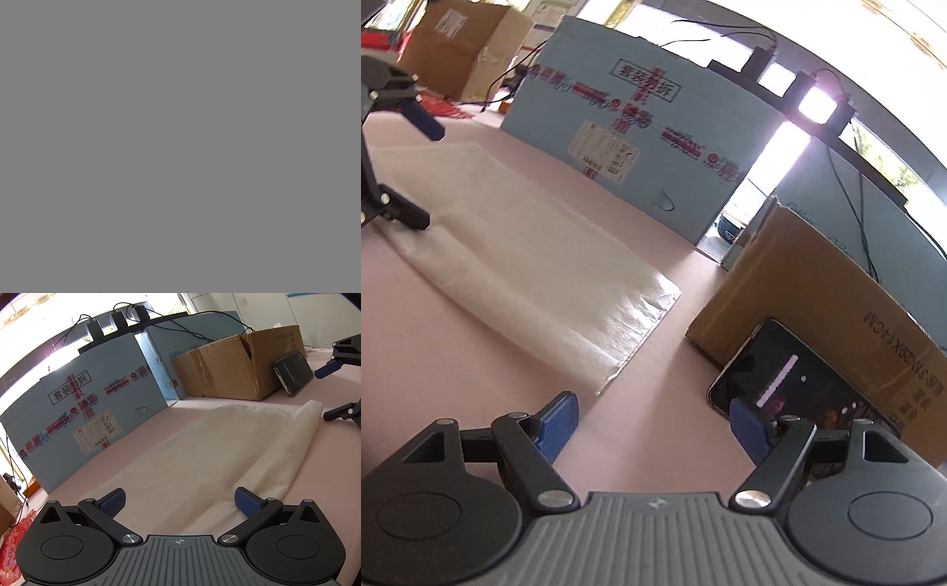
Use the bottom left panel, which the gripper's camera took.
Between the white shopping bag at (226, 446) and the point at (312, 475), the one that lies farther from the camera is the white shopping bag at (226, 446).
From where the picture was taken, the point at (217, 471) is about 7.6 in away.
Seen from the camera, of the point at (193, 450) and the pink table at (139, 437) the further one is the pink table at (139, 437).
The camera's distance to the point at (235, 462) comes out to 7.5 in.
